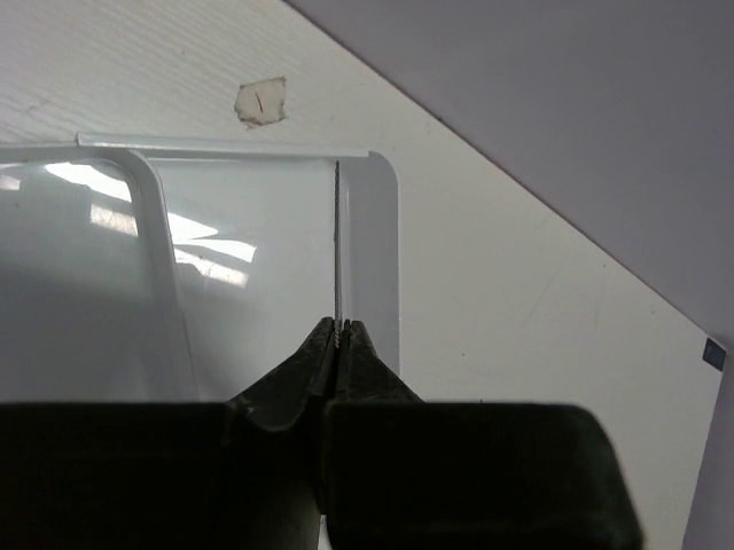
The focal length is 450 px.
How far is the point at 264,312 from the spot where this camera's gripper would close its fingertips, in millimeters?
89

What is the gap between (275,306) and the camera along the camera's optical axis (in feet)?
0.759

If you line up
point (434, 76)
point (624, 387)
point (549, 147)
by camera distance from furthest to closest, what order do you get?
point (624, 387)
point (549, 147)
point (434, 76)

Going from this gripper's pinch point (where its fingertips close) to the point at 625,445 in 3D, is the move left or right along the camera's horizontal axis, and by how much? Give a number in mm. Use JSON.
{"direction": "right", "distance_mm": 25}

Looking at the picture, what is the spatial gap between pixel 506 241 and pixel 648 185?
0.321ft

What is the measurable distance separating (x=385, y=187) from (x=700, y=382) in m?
0.666

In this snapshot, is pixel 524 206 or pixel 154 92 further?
pixel 524 206

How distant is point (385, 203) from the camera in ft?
0.741

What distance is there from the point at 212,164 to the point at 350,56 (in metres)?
0.101

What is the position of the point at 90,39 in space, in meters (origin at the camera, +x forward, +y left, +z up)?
(0.176, 0.106, 0.095)

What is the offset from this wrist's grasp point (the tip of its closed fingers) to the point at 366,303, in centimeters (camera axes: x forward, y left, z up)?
(10.2, -1.0, 0.4)

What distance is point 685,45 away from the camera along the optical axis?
172 millimetres

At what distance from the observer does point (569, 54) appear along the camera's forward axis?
19.6cm

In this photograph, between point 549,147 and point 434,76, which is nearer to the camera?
point 434,76

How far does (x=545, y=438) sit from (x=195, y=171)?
0.655ft

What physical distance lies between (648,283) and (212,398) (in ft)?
1.756

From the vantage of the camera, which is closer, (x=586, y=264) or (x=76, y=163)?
(x=76, y=163)

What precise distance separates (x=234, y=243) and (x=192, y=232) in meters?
0.021

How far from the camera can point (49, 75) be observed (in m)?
0.170

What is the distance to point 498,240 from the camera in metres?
0.337

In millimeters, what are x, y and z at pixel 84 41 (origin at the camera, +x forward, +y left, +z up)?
(175, 108, 94)

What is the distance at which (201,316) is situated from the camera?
0.688 feet

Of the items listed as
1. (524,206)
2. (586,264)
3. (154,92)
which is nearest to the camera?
(154,92)

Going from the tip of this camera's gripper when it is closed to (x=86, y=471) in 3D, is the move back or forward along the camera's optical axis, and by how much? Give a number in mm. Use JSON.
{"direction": "back", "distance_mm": 110}

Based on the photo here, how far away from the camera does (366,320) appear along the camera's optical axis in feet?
0.831

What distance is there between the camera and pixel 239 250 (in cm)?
21.7

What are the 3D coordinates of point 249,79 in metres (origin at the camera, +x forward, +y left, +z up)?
(0.215, 0.052, 0.096)
